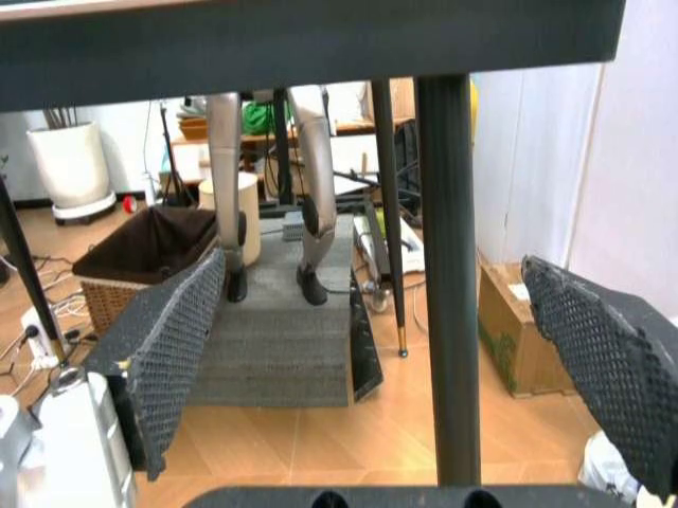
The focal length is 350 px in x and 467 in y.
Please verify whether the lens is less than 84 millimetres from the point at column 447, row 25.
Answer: No
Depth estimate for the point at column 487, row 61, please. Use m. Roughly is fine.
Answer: 0.20 metres
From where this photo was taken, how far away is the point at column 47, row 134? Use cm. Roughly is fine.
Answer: 213 centimetres
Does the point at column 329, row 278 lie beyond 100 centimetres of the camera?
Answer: Yes
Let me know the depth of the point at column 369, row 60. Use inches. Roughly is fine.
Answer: 8 inches
